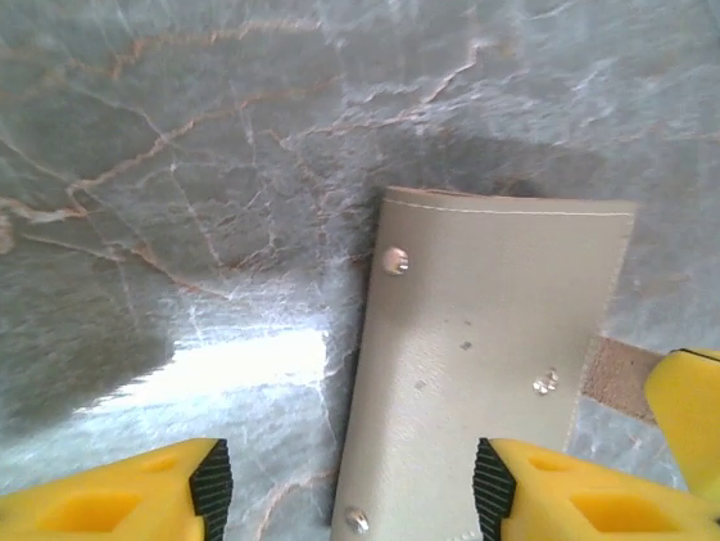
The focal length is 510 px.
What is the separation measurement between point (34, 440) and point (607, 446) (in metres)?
0.217

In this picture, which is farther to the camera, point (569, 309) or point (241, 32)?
point (569, 309)

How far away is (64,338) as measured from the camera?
9.5cm

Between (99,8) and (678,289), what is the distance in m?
0.222

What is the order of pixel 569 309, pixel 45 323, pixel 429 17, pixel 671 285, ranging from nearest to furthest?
pixel 45 323
pixel 429 17
pixel 569 309
pixel 671 285

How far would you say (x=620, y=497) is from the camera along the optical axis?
0.070 m

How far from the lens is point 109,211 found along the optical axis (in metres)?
0.093

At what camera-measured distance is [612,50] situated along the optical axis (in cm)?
14.7

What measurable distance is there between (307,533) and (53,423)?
80 mm

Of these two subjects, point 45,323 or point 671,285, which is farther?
point 671,285

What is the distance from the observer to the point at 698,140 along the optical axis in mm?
183

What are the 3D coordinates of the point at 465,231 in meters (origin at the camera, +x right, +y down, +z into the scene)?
(0.023, -0.008, 0.112)

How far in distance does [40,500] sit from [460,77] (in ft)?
0.386

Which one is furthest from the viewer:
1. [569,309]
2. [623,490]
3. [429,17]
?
[569,309]

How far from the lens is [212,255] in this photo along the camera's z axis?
0.346 ft

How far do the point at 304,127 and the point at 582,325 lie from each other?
0.096 meters

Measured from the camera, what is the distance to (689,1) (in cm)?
15.7

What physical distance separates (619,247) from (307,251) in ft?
0.289

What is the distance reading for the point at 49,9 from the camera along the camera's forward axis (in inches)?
3.12

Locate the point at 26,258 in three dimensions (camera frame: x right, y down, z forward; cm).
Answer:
(-6.0, -0.2, 8.8)

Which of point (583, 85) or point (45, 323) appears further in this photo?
point (583, 85)

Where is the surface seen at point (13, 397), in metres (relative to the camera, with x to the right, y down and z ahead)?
(-0.066, 0.024, 0.094)

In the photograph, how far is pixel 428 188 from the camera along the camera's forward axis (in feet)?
0.421
